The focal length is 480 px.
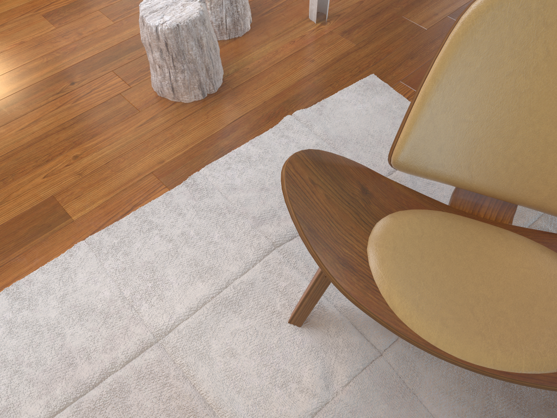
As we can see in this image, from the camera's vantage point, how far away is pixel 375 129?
5.97 feet

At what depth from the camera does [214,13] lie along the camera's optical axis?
2.05 meters

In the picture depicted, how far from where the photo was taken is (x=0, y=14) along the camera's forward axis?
225 cm

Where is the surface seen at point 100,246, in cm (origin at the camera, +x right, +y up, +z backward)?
(-55, -12, -150)

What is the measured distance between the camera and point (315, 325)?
53.6 inches

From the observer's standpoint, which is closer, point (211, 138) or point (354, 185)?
point (354, 185)

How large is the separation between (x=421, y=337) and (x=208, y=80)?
132 cm

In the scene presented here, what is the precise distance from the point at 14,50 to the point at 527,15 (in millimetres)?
1996

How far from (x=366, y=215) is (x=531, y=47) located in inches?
21.5

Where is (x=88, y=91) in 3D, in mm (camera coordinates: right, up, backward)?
(-766, 474, -1942)

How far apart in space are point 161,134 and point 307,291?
0.90m

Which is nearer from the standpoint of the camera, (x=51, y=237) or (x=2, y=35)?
(x=51, y=237)

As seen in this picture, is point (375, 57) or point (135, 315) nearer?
point (135, 315)

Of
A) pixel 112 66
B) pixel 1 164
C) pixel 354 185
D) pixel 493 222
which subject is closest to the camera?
pixel 354 185

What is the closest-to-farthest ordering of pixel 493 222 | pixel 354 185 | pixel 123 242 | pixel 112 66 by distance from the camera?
pixel 354 185, pixel 493 222, pixel 123 242, pixel 112 66

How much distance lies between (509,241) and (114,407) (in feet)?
3.54

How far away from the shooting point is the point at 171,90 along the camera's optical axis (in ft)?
6.12

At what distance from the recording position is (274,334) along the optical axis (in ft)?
4.42

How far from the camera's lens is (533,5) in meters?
1.09

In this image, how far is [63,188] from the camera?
165 centimetres

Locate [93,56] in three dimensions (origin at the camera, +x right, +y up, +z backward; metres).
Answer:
(-0.80, 0.65, -2.07)

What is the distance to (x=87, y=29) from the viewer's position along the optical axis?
2188 mm

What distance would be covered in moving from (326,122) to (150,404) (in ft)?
3.76
